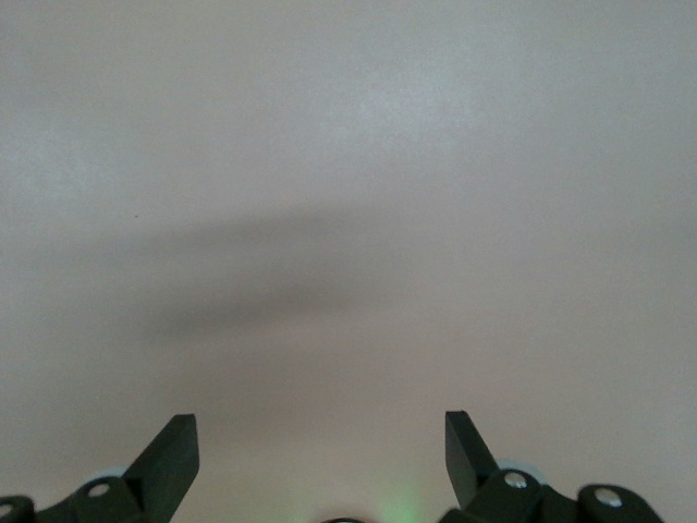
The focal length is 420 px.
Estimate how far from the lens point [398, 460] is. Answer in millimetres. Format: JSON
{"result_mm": 633}
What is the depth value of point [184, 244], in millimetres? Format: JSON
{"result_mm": 551}
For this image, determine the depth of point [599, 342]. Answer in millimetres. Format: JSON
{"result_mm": 593}
